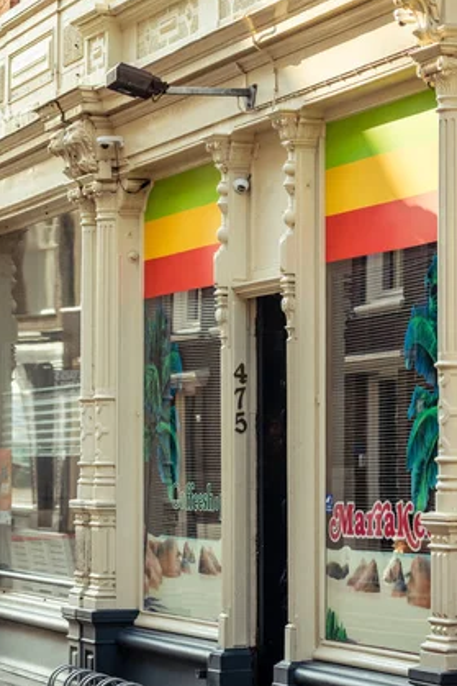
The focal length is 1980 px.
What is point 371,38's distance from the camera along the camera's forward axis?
12557 mm

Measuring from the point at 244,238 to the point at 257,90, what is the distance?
1132mm

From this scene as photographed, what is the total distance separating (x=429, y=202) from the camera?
474 inches

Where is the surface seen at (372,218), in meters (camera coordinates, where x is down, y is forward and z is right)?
(-0.80, 12.73, 0.93)

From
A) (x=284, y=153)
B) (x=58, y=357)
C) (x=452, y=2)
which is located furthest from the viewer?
(x=58, y=357)

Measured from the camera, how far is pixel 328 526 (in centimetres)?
1317

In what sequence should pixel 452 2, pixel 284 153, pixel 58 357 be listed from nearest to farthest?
1. pixel 452 2
2. pixel 284 153
3. pixel 58 357

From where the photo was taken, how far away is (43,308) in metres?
18.8

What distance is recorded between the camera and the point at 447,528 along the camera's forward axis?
1131cm

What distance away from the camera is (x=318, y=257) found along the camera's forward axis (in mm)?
13408

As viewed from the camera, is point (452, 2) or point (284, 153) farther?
point (284, 153)

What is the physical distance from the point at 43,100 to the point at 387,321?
21.4 feet

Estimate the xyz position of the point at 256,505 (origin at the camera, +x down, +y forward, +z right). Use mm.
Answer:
(1187, 14486, 204)

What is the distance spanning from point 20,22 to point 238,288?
5.51 meters

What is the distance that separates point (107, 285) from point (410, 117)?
15.9 feet

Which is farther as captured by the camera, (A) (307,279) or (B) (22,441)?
(B) (22,441)

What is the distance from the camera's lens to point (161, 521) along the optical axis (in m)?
16.1

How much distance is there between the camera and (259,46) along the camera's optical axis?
547 inches

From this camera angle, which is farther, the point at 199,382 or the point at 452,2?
the point at 199,382

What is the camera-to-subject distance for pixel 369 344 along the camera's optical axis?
12815mm

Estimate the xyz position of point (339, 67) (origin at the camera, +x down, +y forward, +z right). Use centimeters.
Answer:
(-179, 1291, 73)

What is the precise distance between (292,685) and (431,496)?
1.90m

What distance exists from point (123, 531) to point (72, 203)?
3.04 m
